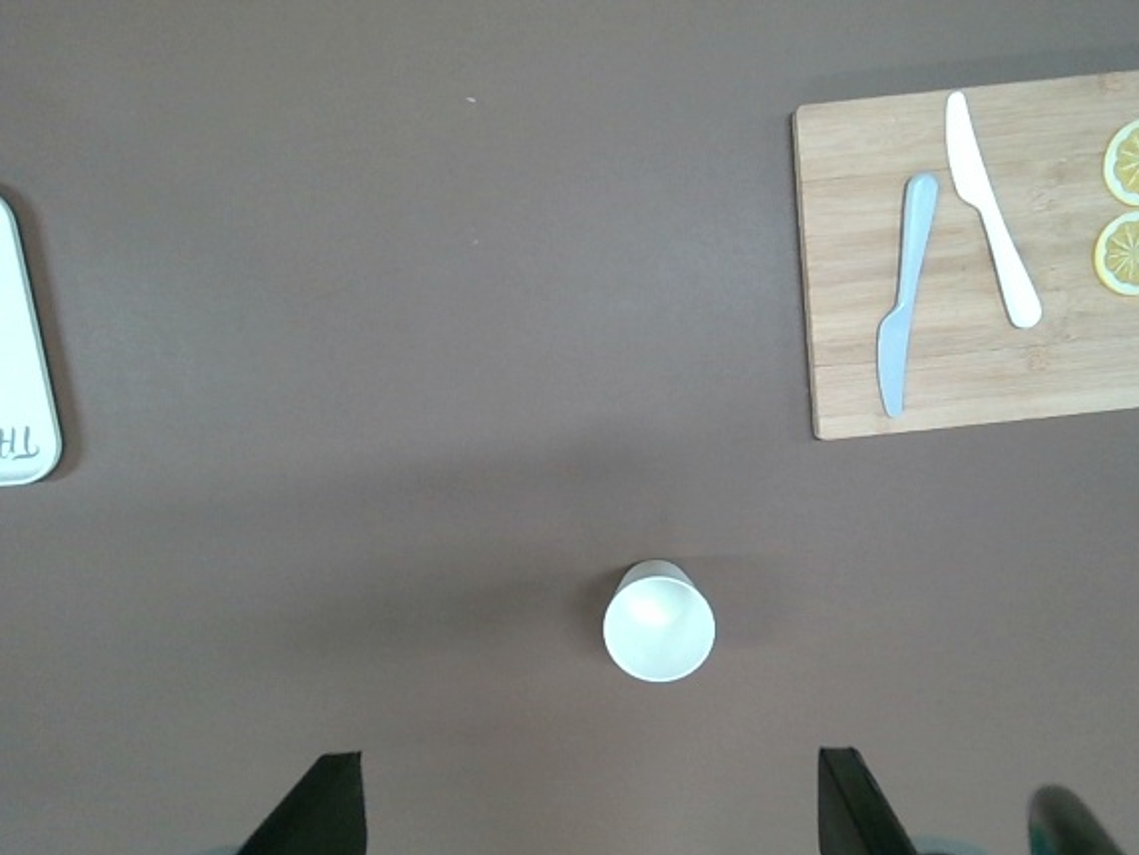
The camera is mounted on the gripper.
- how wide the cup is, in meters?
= 0.077
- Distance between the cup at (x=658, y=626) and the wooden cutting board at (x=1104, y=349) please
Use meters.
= 0.394
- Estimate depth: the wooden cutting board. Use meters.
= 0.576
